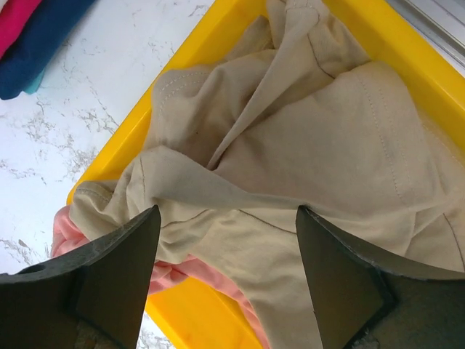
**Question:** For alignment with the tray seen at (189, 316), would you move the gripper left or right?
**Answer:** Left.

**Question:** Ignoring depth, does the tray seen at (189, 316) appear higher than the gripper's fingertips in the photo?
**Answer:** No.

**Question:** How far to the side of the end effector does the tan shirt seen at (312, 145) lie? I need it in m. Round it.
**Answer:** 0.05 m to the right.

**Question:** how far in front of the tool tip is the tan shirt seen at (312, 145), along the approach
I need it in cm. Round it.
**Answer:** About 3 cm.

